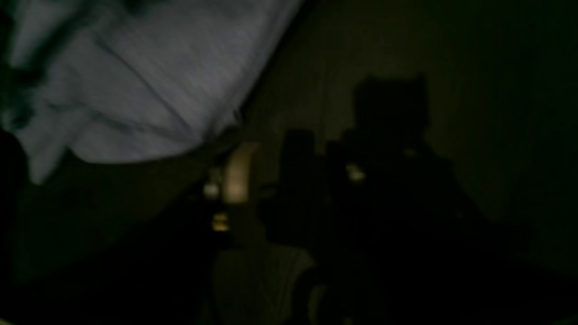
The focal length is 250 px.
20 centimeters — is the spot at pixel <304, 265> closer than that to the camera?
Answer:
Yes.
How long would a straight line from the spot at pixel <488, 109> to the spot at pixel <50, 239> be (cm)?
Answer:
34.3
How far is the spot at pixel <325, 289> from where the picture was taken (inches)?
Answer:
5.6
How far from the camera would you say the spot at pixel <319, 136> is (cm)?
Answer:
15.2
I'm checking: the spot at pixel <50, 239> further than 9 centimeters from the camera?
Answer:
Yes.
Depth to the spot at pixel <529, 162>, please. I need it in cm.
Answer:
12.0
